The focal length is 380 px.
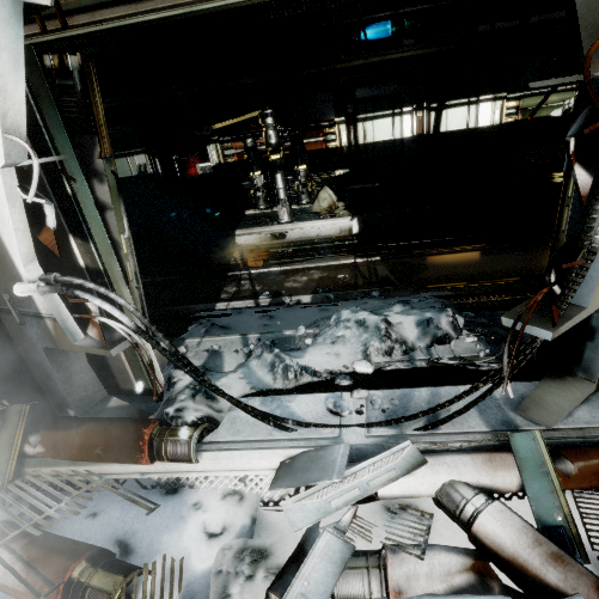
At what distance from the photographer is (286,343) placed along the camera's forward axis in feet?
13.5

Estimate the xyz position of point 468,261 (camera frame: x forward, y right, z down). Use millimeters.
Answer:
(6685, 2983, -649)

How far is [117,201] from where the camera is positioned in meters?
3.18

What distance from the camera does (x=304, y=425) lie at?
2.85m

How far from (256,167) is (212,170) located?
351 centimetres

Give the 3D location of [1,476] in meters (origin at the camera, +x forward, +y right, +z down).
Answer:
(2.97, -2.30, 1.38)

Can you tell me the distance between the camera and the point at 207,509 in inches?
101

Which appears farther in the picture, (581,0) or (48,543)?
(48,543)

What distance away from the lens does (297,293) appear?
6.52m

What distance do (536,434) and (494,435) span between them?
28 cm

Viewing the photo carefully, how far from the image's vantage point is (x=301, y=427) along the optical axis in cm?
288

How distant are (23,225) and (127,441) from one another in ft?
5.28

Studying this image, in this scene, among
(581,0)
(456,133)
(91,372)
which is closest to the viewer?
(581,0)

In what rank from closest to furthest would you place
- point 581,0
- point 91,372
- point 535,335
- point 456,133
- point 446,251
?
point 581,0 → point 535,335 → point 91,372 → point 446,251 → point 456,133

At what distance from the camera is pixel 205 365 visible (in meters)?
3.96

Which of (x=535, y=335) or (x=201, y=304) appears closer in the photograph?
(x=535, y=335)

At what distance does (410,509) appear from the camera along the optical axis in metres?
2.34

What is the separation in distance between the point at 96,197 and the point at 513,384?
141 inches

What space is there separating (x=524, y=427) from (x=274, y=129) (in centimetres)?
813

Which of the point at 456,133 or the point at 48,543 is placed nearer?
the point at 48,543

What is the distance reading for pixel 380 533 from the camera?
2290 millimetres

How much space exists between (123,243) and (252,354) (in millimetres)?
1502

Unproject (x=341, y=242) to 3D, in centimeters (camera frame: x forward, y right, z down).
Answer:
(892, 99, -128)
